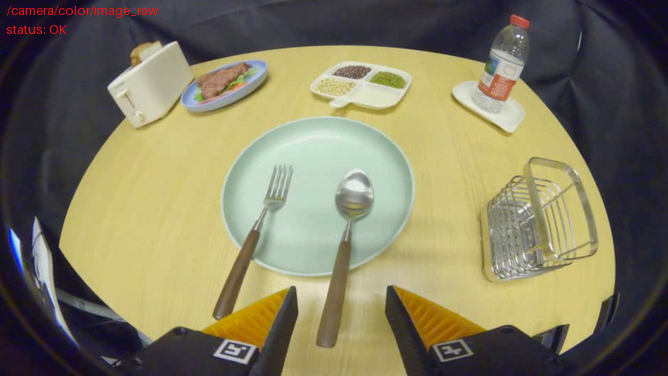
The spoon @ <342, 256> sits 180 mm from the camera.
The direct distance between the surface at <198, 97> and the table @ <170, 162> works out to 197 mm.
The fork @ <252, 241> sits 190 mm from the camera.
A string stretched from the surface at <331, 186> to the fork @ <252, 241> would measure 110 mm.
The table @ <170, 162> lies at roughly 305 mm from the camera.
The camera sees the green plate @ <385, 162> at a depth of 260 mm.
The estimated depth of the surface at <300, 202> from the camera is 245 mm.
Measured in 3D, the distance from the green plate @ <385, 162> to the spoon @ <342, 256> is 136 mm.
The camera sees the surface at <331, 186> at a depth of 254 mm.
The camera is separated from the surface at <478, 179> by 252 mm.
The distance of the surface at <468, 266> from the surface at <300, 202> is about 193 mm.
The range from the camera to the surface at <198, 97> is 393 mm.
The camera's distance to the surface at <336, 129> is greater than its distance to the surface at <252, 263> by 80 mm.
